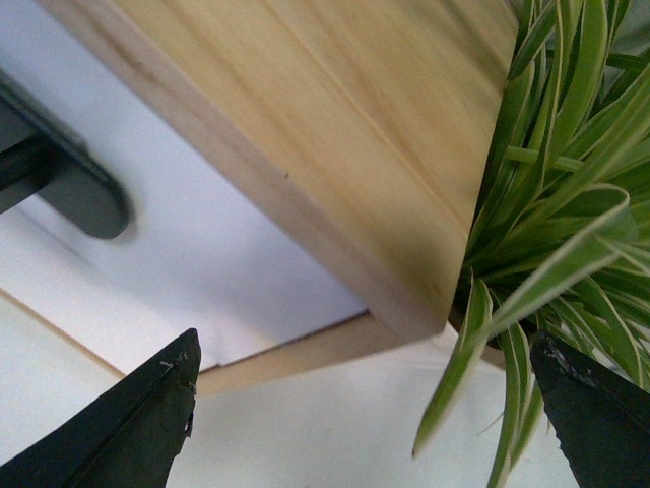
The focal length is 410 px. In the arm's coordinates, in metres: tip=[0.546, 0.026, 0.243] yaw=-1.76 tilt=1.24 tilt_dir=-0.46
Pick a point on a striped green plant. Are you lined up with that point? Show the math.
Striped green plant: pixel (559, 254)
Going straight down, the gripper lands at: (357, 339)
Offset right in the image ≈ 0.040 m
Offset up in the image ≈ 0.022 m
Image right, in the arm's axes = (cos(yaw), sin(yaw)) = (cos(-1.76), sin(-1.76)) = (-0.188, -0.982)
Image up, in the arm's axes = (-sin(yaw), cos(yaw)) = (0.982, -0.188)
Move = offset right × image right + offset up × image up = 0.040 × (-0.188, -0.982) + 0.022 × (0.982, -0.188) = (0.014, -0.043) m
New position = tip + move = (0.546, 0.026) + (0.014, -0.043) = (0.560, -0.017) m
Length of the move = √(0.014² + (-0.043)²) = 0.045 m
Lined up (within 0.02 m)? 0.045 ≥ 0.02, so no
